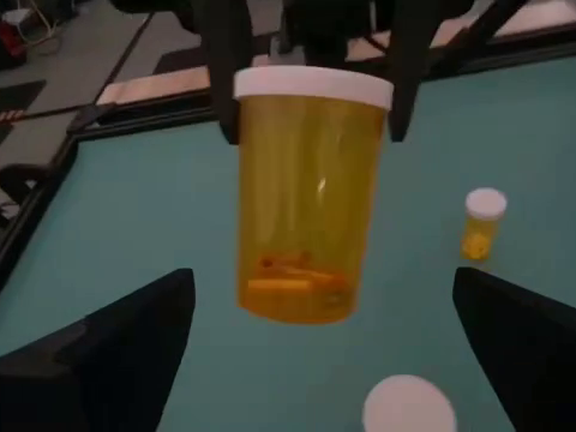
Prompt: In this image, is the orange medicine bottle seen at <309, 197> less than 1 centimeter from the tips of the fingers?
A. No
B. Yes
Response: A

